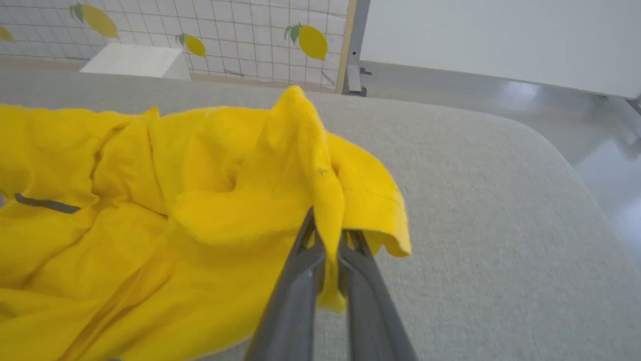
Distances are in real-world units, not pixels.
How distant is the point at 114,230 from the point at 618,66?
4.633 feet

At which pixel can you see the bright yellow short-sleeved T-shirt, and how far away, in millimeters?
[126, 228], 201 millimeters

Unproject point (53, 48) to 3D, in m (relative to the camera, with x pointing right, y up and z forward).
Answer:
(-0.790, 0.392, 0.797)

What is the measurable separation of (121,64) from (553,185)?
3.093 feet

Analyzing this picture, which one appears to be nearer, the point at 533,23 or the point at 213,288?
the point at 213,288

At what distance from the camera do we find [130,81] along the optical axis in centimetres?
34.3

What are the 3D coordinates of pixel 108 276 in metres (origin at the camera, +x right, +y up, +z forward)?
(-0.141, -0.064, 0.181)

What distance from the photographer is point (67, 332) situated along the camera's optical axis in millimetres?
158

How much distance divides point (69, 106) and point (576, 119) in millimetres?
1376

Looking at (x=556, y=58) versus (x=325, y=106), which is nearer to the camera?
(x=325, y=106)

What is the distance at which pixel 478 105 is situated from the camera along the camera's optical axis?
98.8 cm

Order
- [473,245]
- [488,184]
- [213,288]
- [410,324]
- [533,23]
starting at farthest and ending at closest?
[533,23], [488,184], [473,245], [410,324], [213,288]

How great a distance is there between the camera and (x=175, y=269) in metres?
0.187

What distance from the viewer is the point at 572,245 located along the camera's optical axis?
26.5cm

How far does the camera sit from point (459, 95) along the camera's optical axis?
1.005 meters

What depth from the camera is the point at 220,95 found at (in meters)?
0.332

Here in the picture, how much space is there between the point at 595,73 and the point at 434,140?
1064mm

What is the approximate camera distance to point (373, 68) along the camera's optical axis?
38.87 inches
